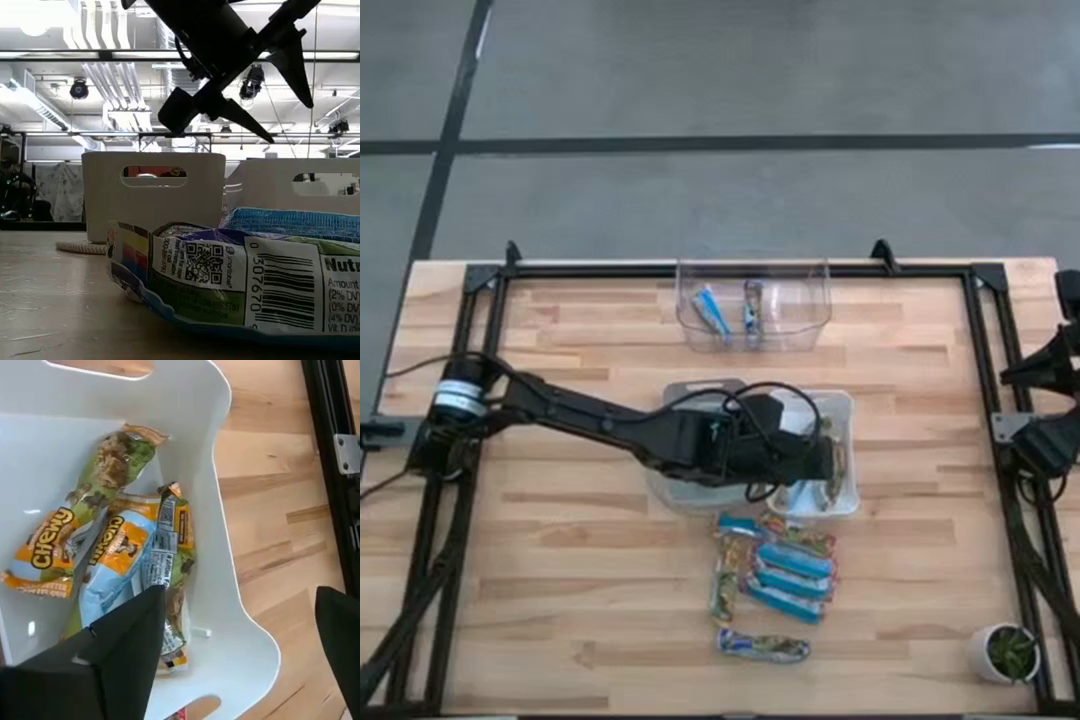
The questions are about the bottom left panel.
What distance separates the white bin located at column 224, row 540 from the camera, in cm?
Looks like 21.1 centimeters.
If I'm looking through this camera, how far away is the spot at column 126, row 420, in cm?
Depth: 22.3 centimeters.
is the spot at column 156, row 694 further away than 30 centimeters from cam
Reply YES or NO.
NO
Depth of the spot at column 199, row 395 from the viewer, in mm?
The depth is 194 millimeters.
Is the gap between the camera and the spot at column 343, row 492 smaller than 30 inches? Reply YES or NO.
YES
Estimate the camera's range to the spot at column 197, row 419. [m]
Depth: 0.203 meters.
